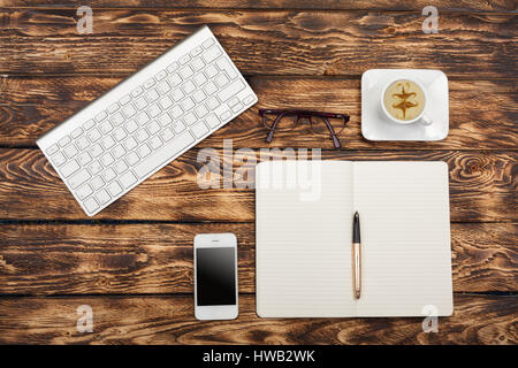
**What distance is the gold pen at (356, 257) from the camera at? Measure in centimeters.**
74.4

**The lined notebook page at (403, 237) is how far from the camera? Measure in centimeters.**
75.8

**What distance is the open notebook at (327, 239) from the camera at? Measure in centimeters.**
75.5

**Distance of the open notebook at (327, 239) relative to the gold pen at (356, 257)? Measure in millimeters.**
45

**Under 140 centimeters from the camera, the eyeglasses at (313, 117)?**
yes

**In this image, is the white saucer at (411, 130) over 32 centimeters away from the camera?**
yes

